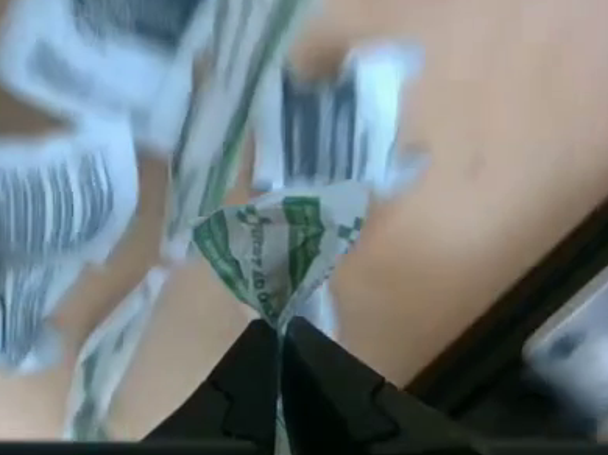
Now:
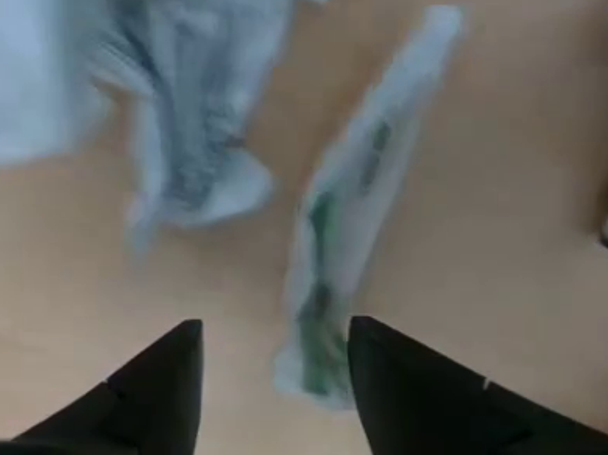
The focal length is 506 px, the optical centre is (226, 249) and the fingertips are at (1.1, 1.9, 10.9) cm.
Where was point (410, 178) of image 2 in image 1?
[145, 343]
